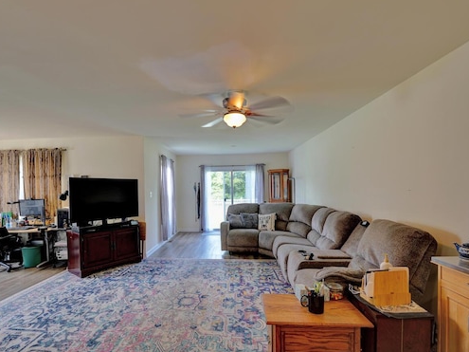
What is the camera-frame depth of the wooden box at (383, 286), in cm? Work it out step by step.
Edge pixels: (361, 287), (409, 287)
Actual size parallel to the image plane ~ 32.0 cm
Size in the image = 409 - 361 = 48 px
Focal length ~ 250 px
Distance = focal length * actual size / size in the image = 250 * 32.0 / 48 = 166.7 cm
